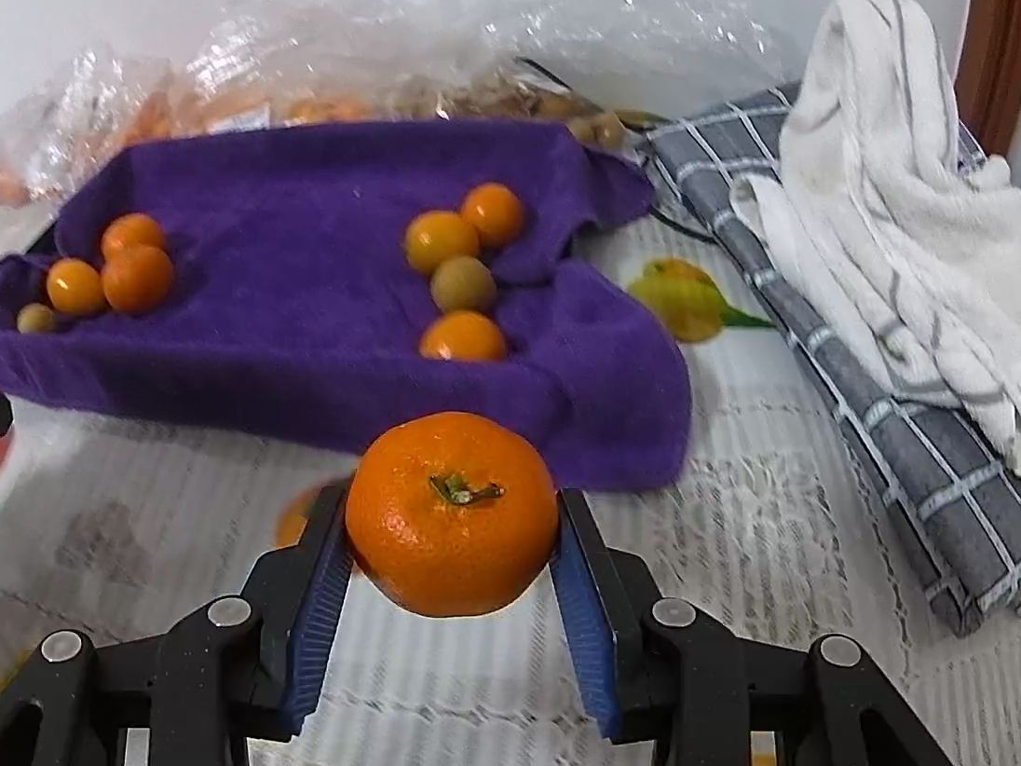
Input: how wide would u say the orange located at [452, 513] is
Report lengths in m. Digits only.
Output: 0.040
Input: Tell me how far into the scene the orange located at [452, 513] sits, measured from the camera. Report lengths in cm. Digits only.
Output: 9.7
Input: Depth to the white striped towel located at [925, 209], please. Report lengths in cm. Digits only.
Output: 17.2
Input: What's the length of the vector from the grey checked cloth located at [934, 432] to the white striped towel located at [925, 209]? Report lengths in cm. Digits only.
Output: 9.2
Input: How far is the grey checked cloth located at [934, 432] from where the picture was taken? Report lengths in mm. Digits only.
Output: 163
